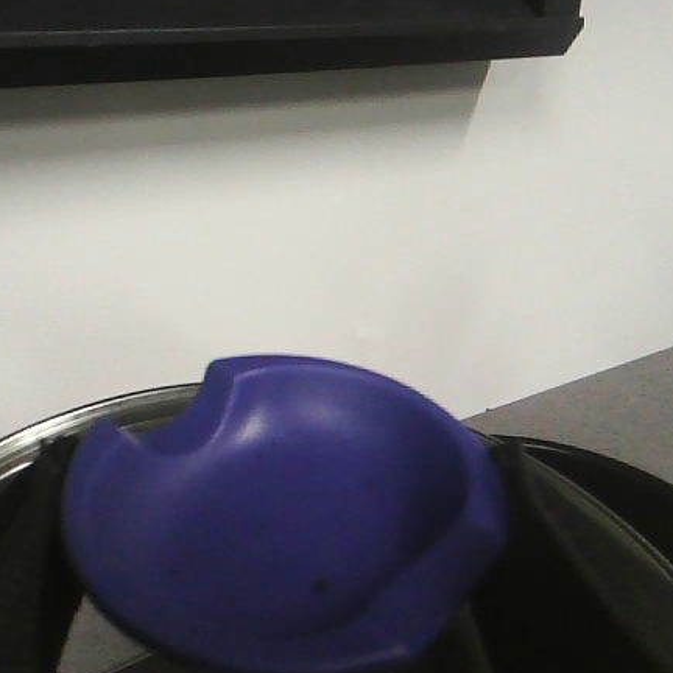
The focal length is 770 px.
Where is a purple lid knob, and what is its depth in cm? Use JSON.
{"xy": [301, 527], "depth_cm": 10.0}
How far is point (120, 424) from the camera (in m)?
0.200
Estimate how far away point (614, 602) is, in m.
0.072
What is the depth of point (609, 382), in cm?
68.7
